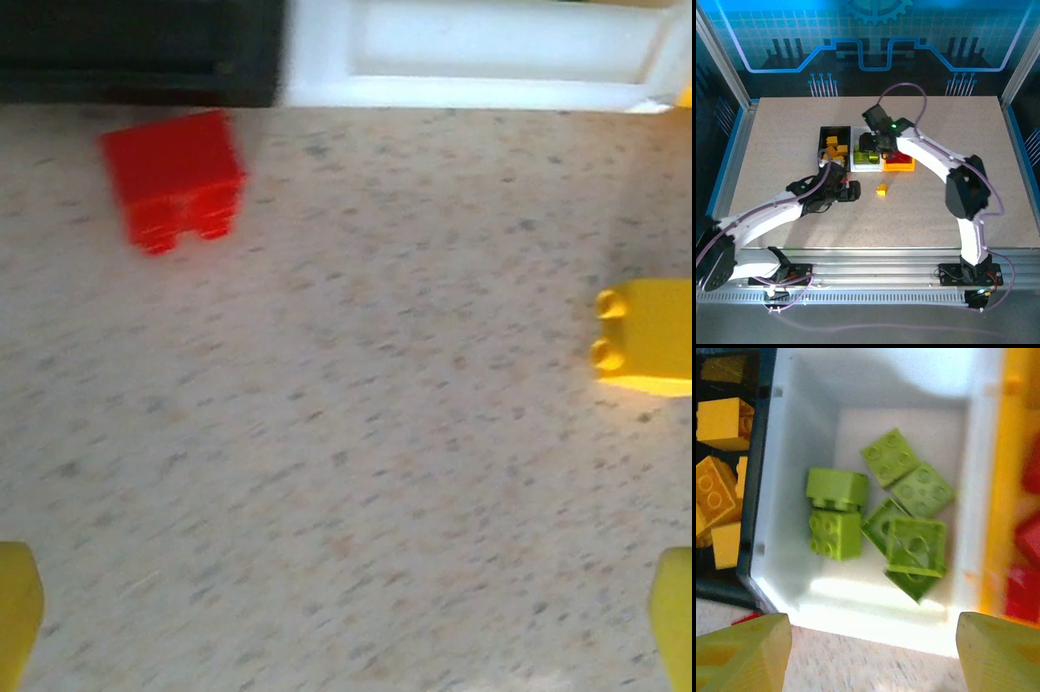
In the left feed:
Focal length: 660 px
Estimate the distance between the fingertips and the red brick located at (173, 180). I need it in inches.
4.1
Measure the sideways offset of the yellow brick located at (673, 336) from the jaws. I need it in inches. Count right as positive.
3.8
